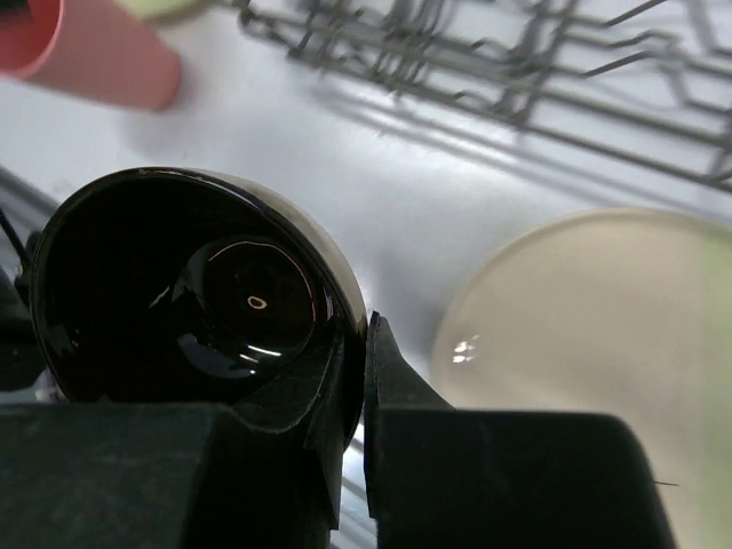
- Could you work out the distance between the surface at 37,232 and the surface at 450,224?
A: 0.243 metres
B: 0.365 metres
C: 0.162 metres
D: 0.547 metres
- B: 0.365 metres
- Guess how far the surface at 257,167 is from the lens.
A: 0.329 metres
B: 0.686 metres
C: 0.158 metres
D: 0.076 metres
- A: 0.329 metres
- what is distance of the surface at 36,366 to the camera
A: 0.289 metres
B: 0.124 metres
C: 0.189 metres
- A: 0.289 metres
- For this image, determine the depth of the surface at 674,72.
A: 0.243 metres
B: 0.457 metres
- A: 0.243 metres
- Now determine: the surface at 37,232 or the surface at 207,252, which is farther from the camera?
A: the surface at 207,252
B: the surface at 37,232
- B: the surface at 37,232
- I need to know which is nearer the camera, the surface at 293,305 or the surface at 450,224.
A: the surface at 293,305
B: the surface at 450,224
- A: the surface at 293,305
